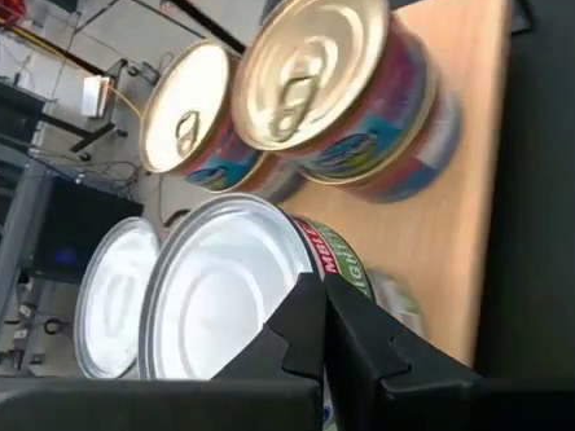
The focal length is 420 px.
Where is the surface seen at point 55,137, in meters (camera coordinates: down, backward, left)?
(-0.575, -3.099, 1.724)

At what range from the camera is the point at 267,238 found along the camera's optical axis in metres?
0.140

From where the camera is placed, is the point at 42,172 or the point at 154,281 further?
the point at 42,172

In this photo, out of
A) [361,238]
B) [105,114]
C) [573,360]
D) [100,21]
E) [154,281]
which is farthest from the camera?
[100,21]

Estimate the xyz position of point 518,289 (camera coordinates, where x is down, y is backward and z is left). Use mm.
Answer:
(38, -214, -119)

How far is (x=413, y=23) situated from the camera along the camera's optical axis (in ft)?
0.838

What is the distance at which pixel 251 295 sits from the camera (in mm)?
142

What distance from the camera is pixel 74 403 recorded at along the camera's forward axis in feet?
0.115

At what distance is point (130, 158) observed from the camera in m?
2.590

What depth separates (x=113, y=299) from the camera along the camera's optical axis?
0.724 ft

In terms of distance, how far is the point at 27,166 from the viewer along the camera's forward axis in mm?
2264

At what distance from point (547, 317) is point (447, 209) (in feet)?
0.234

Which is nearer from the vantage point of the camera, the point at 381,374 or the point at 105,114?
the point at 381,374

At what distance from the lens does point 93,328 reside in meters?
0.226

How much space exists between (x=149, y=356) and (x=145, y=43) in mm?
3263

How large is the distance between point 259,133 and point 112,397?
0.166 meters

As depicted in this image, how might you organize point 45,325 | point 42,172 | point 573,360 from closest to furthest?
point 573,360 < point 42,172 < point 45,325

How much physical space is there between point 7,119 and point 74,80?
30.00 inches

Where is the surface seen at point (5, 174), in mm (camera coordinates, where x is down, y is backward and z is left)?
(-234, -2363, 1598)

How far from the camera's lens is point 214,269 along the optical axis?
0.154 m

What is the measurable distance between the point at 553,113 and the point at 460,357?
0.474 feet

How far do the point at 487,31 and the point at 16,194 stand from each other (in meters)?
2.609

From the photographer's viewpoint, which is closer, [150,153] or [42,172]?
[150,153]
